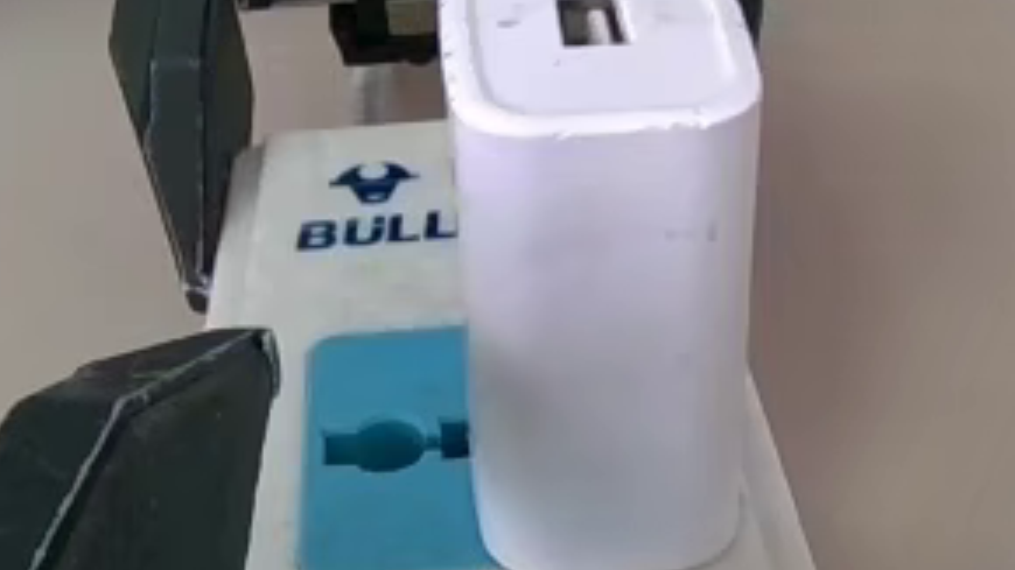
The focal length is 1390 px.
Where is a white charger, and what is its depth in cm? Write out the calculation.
Position in the image: (603, 92)
Opposite edges: (464, 254), (750, 233)
Size in the image = √((750 − 464)² + (254 − 233)²) = 287 px
Real size ≈ 2.2 cm
Depth = focal length × real size / size in the image = 1390 × 2.2 / 287 = 10.7 cm
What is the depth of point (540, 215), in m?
0.104
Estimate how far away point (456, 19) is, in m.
0.115
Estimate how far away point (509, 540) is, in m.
0.122
